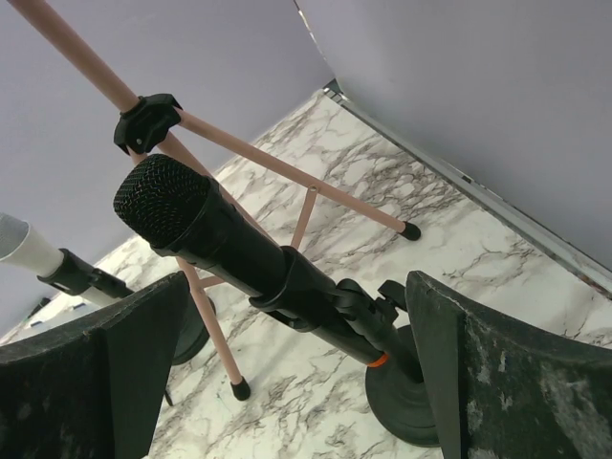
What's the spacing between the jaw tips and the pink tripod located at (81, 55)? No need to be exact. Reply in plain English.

approx 26 cm

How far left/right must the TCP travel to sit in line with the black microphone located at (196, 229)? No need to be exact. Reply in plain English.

Close to 5 cm to the left.

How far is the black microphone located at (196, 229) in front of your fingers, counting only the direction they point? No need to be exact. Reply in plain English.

Roughly 4 cm ahead of the tips.

